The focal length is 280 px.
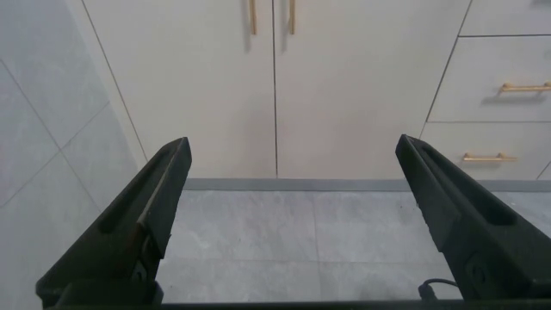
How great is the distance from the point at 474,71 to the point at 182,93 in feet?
2.43

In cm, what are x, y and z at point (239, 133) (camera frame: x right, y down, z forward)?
(-10.3, -7.3, 82.9)

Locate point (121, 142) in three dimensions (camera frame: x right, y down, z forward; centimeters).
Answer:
(-45.2, -4.8, 82.6)

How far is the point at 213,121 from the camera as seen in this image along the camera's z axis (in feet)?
2.63

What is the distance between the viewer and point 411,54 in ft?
2.17

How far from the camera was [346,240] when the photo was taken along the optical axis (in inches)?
35.01

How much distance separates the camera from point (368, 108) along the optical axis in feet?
2.49

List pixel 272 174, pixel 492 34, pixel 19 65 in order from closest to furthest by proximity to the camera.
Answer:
pixel 19 65, pixel 492 34, pixel 272 174

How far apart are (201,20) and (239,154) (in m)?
0.40

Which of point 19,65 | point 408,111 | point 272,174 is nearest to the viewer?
point 19,65

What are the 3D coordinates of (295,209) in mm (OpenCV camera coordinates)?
(75, 181, 999)

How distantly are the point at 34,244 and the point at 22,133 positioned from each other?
21.4 cm

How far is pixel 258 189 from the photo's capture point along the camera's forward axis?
1.08 m

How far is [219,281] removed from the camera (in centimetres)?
79.6

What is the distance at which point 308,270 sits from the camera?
813 mm

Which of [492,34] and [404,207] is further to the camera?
[404,207]

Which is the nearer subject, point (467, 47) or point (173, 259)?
point (467, 47)

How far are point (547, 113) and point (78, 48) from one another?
1.21 meters

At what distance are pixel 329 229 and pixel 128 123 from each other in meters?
0.70

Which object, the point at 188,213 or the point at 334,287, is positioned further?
the point at 188,213

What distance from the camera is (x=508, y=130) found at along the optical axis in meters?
0.80

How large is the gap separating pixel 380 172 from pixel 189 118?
24.22 inches

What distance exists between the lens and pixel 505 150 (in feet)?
2.76
